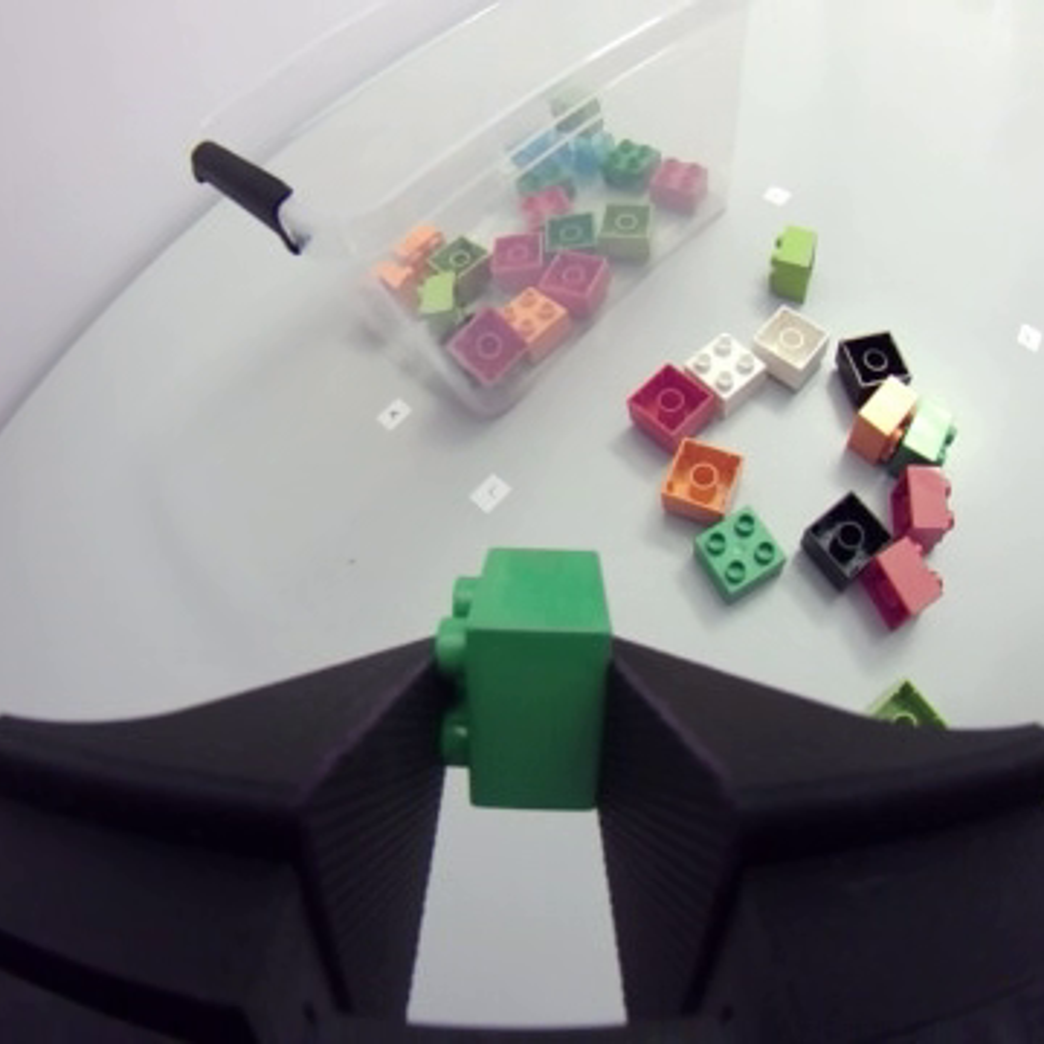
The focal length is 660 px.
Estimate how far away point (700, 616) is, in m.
0.291
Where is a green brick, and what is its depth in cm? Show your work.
Position in the image: (735, 549)
Edge pixels: (709, 572), (771, 533)
Size in pixels = sqrt((771 - 709)^2 + (572 - 533)^2) = 73 px
True size ≈ 3.3 cm
Depth = focal length * true size / size in pixels = 660 * 3.3 / 73 = 29.8 cm
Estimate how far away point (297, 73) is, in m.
0.302
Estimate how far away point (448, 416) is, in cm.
37.6
